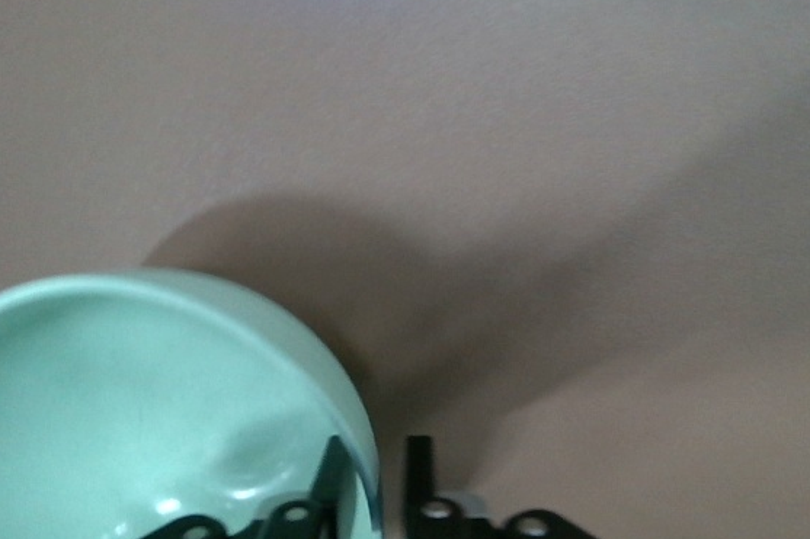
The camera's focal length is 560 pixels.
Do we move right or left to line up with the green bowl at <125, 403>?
The green bowl at <125, 403> lies to the gripper's left.

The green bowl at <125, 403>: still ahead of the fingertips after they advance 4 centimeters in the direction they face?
No

